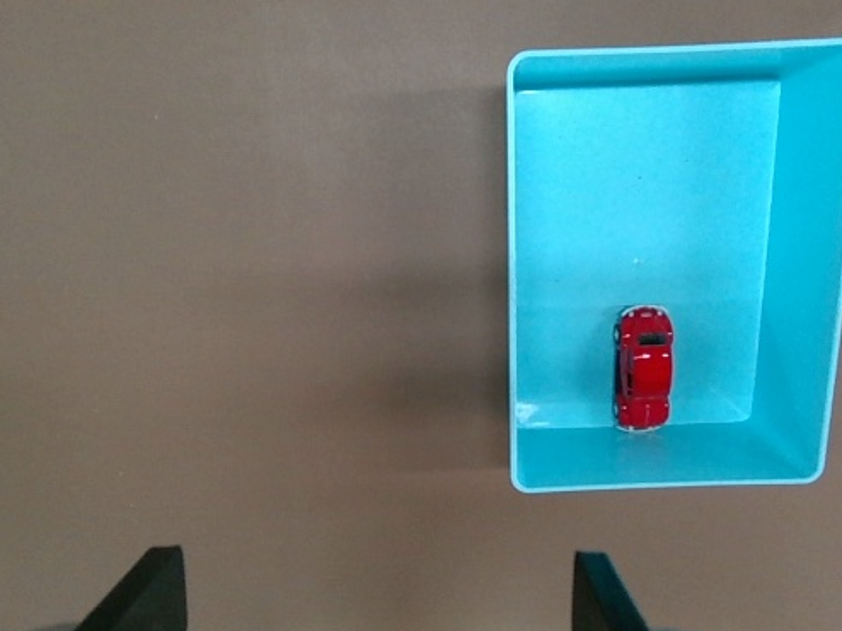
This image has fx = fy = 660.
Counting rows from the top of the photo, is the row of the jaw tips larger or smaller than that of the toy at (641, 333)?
Larger

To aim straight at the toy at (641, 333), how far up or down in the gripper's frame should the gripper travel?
Up: 1.0 cm

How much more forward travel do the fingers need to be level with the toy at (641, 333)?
38.9 cm

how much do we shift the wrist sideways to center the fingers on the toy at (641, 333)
Right: 19.2 cm

